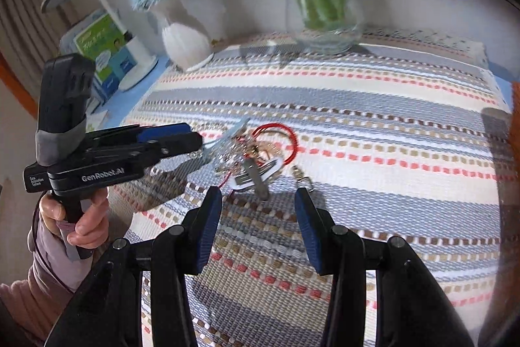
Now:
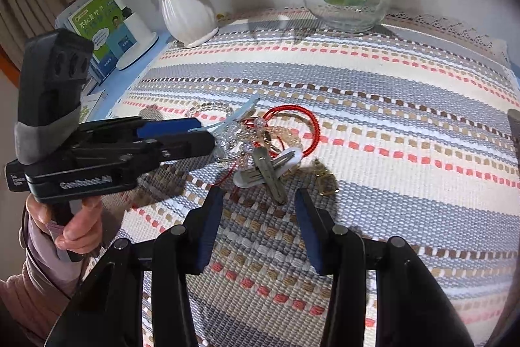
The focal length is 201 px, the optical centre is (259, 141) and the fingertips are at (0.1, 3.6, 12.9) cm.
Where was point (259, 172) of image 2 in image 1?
[249, 177]
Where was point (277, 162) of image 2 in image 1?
[263, 169]
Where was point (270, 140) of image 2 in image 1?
[258, 152]
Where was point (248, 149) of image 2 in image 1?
[240, 160]
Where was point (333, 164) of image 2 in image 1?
[310, 169]
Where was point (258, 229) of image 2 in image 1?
[250, 223]
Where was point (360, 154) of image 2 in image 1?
[333, 160]
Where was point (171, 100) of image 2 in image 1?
[173, 120]
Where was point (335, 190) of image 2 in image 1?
[311, 189]
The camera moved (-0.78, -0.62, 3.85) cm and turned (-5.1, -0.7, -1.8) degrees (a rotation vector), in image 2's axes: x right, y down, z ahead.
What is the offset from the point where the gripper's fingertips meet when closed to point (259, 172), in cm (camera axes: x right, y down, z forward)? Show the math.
Match in image 1: (249, 177)
Lens distortion: small
Corrected for the turn = (249, 177) rotated by (5.1, 0.7, 1.8) degrees = (251, 158)
Parallax in y = 158 − 172 = -14 px
Pixels from centre = 158 − 141 = 17 px
Depth = (focal length × move down − pixels from centre × move ahead) ÷ parallax = (201 × (-0.62) − 17 × 3.85) ÷ (-14) = (-124.62 − 65.45) ÷ (-14) = -190.07 ÷ (-14) = 13.6 cm
Right of the camera = (x − centre x) × depth ÷ focal length = (259 − 259) × 13.6 ÷ 201 = 0.0 cm
Down from the camera = (y − centre y) × depth ÷ focal length = (172 − 141) × 13.6 ÷ 201 = 2.1 cm
From the fingertips = (right, down, depth) − fingertips = (0.0, 2.1, 13.6) − (0.1, 3.6, 12.9) = (-0.1, -1.5, 0.7) cm
Would the fingertips close on that exact spot? maybe
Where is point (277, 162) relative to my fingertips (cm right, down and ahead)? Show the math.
Match in image 1: (263, 169)
Lens distortion: small
Corrected for the turn = (263, 169) rotated by (5.1, 0.7, 1.8) degrees = (265, 151)
Parallax in x = 265 − 277 = -12 px
Pixels from centre = 265 − 259 = 6 px
Depth = (focal length × move right − pixels from centre × move ahead) ÷ parallax = (201 × (-0.78) − 6 × 3.85) ÷ (-12) = (-156.78 − 23.1) ÷ (-12) = -179.88 ÷ (-12) = 15.0 cm
Right of the camera = (x − centre x) × depth ÷ focal length = (277 − 259) × 15.0 ÷ 201 = 1.3 cm
Down from the camera = (y − centre y) × depth ÷ focal length = (162 − 141) × 15.0 ÷ 201 = 1.6 cm
From the fingertips = (right, down, depth) − fingertips = (1.3, 1.6, 15.0) − (0.1, 3.6, 12.9) = (1.2, -2.0, 2.1) cm
Would the fingertips close on that exact spot? no
